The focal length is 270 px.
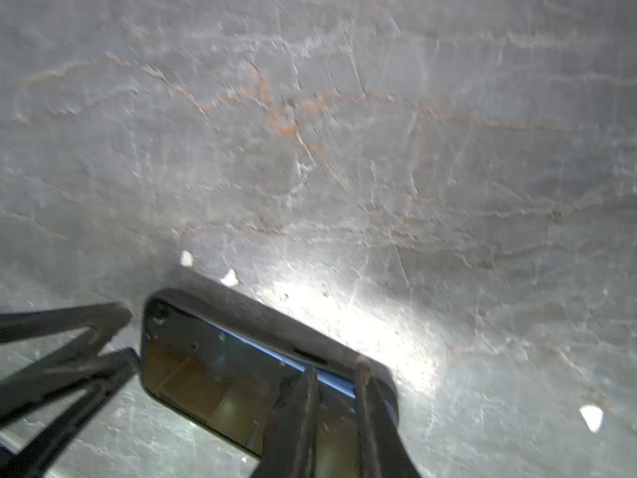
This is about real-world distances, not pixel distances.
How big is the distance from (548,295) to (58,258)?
0.959ft

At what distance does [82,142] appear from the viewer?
6.88 inches

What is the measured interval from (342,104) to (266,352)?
127 millimetres

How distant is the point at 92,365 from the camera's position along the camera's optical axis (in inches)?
4.89

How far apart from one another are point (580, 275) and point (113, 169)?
0.253 metres

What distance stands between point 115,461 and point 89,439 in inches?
1.00

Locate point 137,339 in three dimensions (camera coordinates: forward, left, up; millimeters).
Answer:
(190, 119, -62)

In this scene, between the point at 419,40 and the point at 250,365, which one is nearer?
the point at 419,40

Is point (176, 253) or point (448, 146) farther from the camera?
point (176, 253)

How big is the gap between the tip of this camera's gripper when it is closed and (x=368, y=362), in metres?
0.057

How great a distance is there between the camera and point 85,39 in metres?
0.162

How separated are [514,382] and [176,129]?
0.704 ft

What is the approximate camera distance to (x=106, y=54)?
160 mm

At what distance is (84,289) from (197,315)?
97 mm

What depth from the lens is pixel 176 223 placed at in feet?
0.543

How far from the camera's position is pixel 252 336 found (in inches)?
6.08

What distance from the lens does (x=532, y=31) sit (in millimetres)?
102

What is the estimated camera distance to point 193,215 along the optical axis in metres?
0.161

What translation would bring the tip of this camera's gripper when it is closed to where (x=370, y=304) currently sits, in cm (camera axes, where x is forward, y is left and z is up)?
(4.5, -2.2, 1.5)

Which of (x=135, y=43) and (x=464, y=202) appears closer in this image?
(x=464, y=202)

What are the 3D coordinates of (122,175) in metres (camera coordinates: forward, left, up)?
(0.171, 0.118, 0.036)

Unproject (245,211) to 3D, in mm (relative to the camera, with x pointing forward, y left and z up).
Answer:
(152, 40, 14)

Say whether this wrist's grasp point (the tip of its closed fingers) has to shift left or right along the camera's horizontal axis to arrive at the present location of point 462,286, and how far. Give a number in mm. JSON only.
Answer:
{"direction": "right", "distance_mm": 64}

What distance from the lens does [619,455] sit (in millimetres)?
119

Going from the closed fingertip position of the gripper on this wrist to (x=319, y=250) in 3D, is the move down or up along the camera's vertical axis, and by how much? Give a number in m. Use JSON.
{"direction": "up", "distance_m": 0.042}
